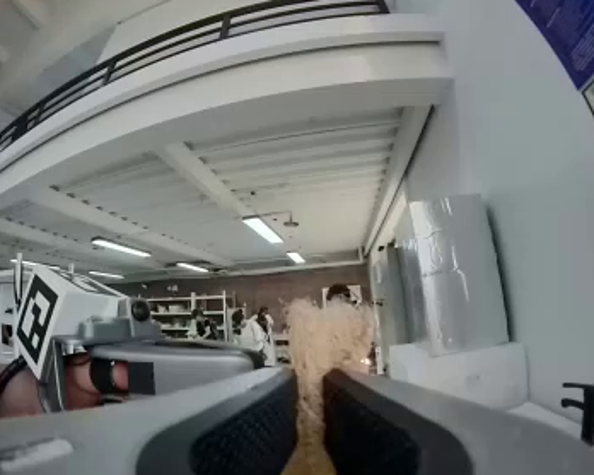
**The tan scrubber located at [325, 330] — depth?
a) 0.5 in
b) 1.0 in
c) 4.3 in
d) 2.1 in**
c) 4.3 in

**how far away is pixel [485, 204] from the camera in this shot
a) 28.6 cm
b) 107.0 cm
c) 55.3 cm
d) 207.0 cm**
b) 107.0 cm

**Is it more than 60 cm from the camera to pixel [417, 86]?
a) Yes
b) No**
a) Yes

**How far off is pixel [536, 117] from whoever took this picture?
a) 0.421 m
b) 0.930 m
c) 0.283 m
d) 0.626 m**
d) 0.626 m

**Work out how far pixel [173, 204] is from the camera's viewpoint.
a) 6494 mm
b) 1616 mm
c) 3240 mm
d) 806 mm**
c) 3240 mm

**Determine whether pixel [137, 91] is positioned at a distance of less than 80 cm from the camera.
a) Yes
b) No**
b) No

